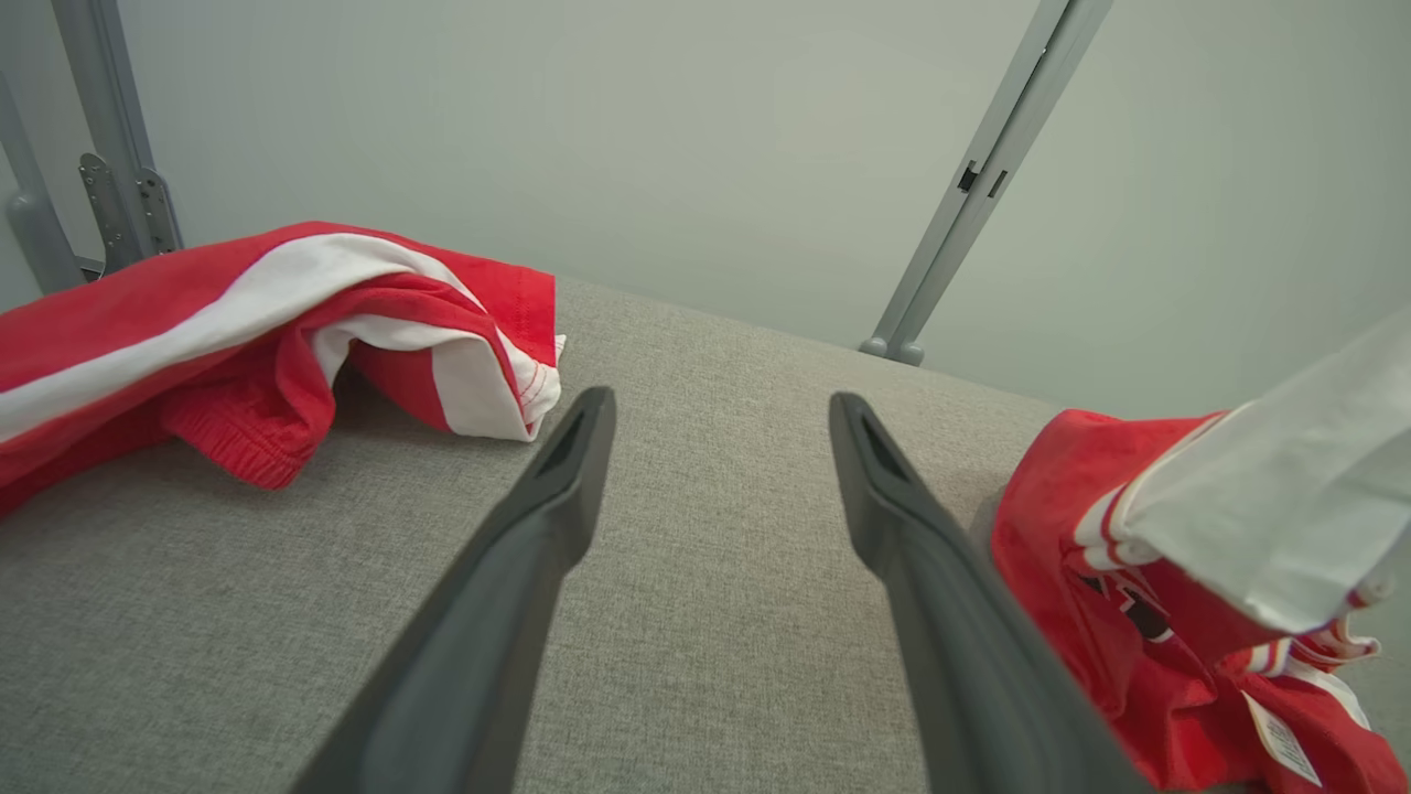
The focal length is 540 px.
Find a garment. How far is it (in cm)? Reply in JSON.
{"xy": [193, 351], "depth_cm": 16.5}
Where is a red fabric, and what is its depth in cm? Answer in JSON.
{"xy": [243, 400], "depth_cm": 19.6}
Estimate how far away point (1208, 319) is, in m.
0.767
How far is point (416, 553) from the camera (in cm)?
20.9
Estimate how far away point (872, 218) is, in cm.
65.9
